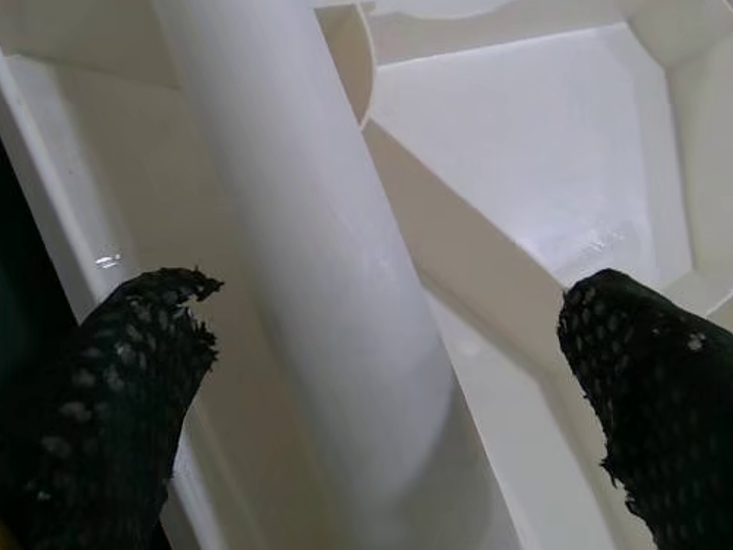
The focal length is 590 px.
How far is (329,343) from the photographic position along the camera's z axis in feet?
0.323

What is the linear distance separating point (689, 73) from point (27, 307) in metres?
0.320

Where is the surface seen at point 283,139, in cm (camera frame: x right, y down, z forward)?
(-1.4, -2.3, 10.1)

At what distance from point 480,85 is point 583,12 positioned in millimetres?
81

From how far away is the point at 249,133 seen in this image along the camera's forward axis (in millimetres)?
101

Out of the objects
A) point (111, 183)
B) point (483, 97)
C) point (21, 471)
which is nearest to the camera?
point (21, 471)

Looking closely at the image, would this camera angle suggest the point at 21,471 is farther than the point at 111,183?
No

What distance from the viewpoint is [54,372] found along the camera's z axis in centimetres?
6.6

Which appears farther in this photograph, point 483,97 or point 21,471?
point 483,97

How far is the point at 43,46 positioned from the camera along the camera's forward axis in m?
0.130

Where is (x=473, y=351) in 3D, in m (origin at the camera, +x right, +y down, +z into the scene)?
(0.034, 0.025, 0.194)

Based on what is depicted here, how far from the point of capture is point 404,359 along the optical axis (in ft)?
0.325

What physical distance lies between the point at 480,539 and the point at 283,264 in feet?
0.183

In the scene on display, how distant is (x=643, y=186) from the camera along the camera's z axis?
0.284 m

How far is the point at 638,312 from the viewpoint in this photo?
8.4cm

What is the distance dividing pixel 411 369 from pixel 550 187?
168 mm

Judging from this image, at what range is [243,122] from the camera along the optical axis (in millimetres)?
102

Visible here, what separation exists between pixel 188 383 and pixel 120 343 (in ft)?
0.060

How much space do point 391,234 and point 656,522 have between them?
0.058m

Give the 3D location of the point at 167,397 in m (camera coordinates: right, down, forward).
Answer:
(-0.027, 0.017, 0.080)

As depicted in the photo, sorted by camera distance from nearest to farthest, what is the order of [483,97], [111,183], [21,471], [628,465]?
1. [21,471]
2. [628,465]
3. [111,183]
4. [483,97]

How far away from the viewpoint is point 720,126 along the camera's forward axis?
28.9 centimetres

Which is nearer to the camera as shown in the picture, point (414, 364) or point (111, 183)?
point (414, 364)
